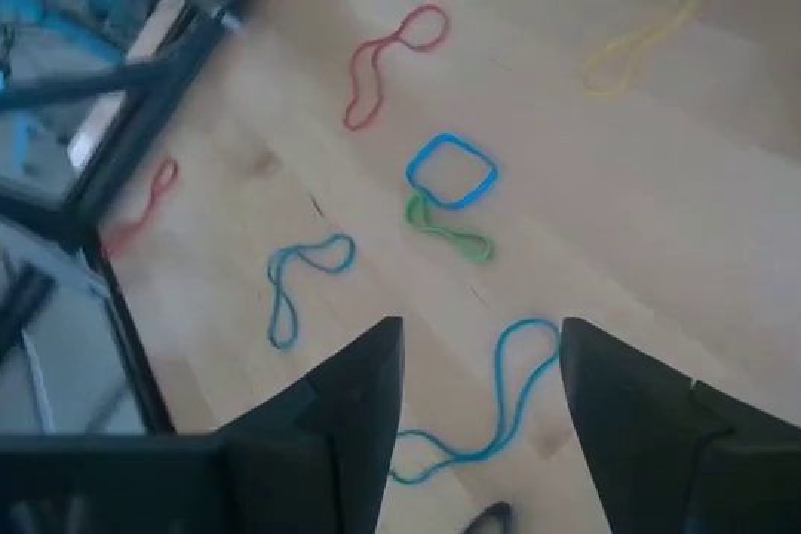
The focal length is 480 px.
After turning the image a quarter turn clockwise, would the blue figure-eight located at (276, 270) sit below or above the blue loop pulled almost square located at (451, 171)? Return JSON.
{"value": "above"}

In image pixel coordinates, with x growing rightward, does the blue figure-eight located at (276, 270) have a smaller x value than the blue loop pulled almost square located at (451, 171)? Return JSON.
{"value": "yes"}

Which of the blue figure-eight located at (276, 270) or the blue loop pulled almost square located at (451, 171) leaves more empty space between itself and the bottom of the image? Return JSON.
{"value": "the blue loop pulled almost square"}

